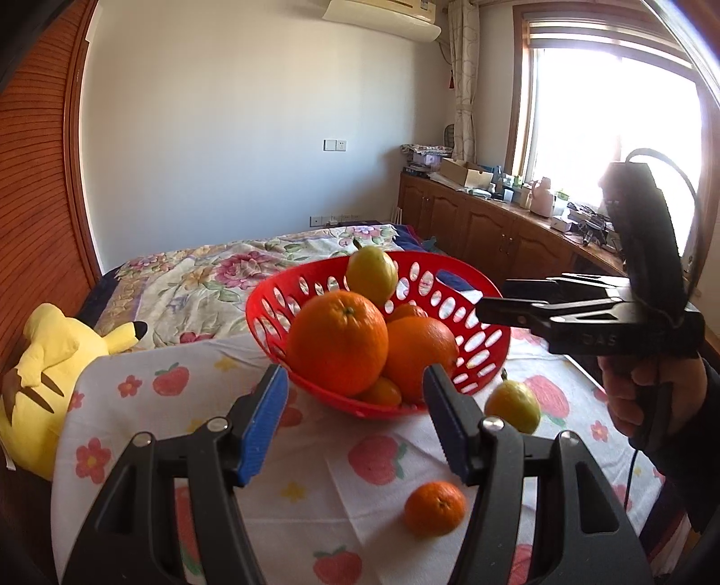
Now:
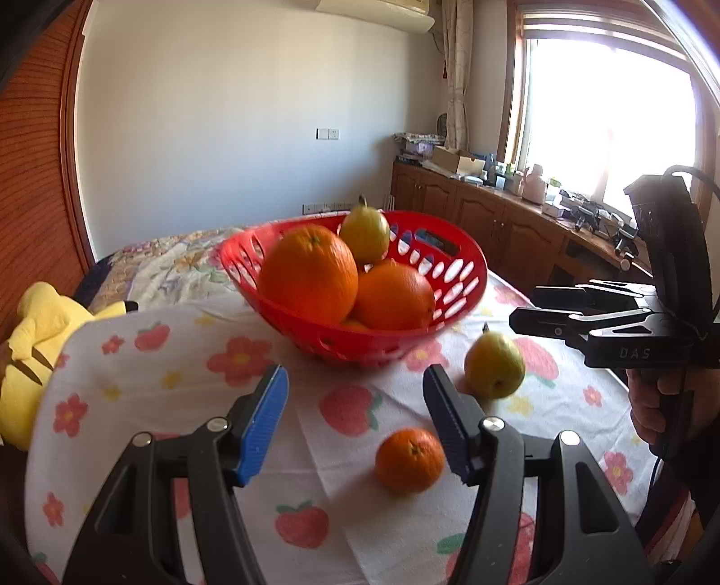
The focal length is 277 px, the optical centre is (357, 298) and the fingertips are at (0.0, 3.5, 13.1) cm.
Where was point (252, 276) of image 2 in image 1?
[277, 328]
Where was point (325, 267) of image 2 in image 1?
[360, 340]
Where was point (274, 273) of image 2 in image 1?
[307, 346]
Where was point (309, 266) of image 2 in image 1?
[344, 339]
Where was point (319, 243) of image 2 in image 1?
[353, 315]
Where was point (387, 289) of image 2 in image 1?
[412, 345]
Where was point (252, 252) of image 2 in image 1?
[274, 301]
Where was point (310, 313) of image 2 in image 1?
[343, 383]
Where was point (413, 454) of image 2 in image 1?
[440, 507]
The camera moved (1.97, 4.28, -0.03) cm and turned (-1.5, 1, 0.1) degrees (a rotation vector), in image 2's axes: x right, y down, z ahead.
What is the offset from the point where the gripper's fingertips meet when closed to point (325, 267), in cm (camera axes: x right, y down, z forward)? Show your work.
Match in image 1: (360, 340)
Lens distortion: small
Without the rotation = (360, 340) rotated by (1.5, -1, -0.1) degrees = (355, 333)
Parallax in y = 333 - 267 = 66 px
Pixels from centre = 333 - 298 = 35 px
Depth = (focal length * move down - pixels from centre * move ahead) / parallax = (277 * 4.28 - 35 * (-0.03)) / 66 = (1185.56 - (-1.05)) / 66 = 1186.61 / 66 = 18.0 cm
Right of the camera = (x - centre x) * depth / focal length = (325 - 357) * 18.0 / 277 = -2.1 cm
Down from the camera = (y - centre y) * depth / focal length = (267 - 298) * 18.0 / 277 = -2.0 cm
From the fingertips = (right, down, depth) - fingertips = (-2.1, -2.0, 18.0) - (0.0, 3.5, 13.1) = (-2.1, -5.5, 4.9) cm
Would the fingertips close on that exact spot? no
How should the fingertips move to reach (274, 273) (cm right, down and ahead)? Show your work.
Match in image 1: (307, 346)
Lens distortion: small
Without the rotation = (307, 346) rotated by (1.5, -1, -0.1) degrees = (302, 339)
Parallax in y = 339 - 273 = 66 px
Pixels from centre = 339 - 298 = 41 px
Depth = (focal length * move down - pixels from centre * move ahead) / parallax = (277 * 4.28 - 41 * (-0.03)) / 66 = (1185.56 - (-1.23)) / 66 = 1186.79 / 66 = 18.0 cm
Right of the camera ≈ -5.6 cm
Down from the camera ≈ -1.7 cm
From the fingertips = (right, down, depth) - fingertips = (-5.6, -1.7, 18.0) - (0.0, 3.5, 13.1) = (-5.6, -5.2, 4.9) cm
Would the fingertips close on that exact spot? no
